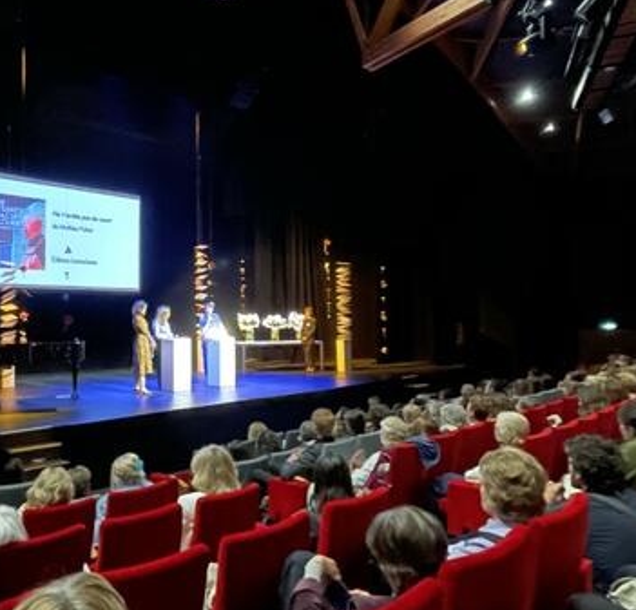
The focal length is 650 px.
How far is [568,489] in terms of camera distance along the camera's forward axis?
3.33 meters

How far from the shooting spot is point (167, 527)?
270 centimetres

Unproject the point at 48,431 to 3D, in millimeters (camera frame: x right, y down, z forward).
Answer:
(-2551, 1206, 5789)

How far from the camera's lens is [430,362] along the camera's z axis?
16.6 metres

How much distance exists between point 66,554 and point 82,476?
5.62 ft

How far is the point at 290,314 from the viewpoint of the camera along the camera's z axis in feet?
48.4

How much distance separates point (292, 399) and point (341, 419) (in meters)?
2.68

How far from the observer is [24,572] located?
7.19 ft

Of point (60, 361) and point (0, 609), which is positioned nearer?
point (0, 609)

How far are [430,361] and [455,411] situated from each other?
462 inches

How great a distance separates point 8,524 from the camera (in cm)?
241

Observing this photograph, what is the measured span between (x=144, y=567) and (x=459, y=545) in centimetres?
115

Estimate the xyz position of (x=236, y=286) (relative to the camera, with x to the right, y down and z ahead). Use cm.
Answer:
(-188, -40, 1449)

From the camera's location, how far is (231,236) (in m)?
14.4

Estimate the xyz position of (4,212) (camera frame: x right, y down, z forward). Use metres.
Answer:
(-4.33, -1.27, 8.36)

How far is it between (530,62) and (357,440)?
9.99 metres

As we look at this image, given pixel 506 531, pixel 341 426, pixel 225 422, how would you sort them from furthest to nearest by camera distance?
pixel 225 422 → pixel 341 426 → pixel 506 531

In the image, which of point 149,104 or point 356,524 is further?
point 149,104

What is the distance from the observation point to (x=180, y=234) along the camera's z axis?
43.7ft

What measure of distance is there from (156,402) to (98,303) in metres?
5.60

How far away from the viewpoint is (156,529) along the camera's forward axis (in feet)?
8.70

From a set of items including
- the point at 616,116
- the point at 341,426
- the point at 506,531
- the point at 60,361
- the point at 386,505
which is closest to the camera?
the point at 506,531

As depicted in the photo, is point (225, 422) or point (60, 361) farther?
point (60, 361)
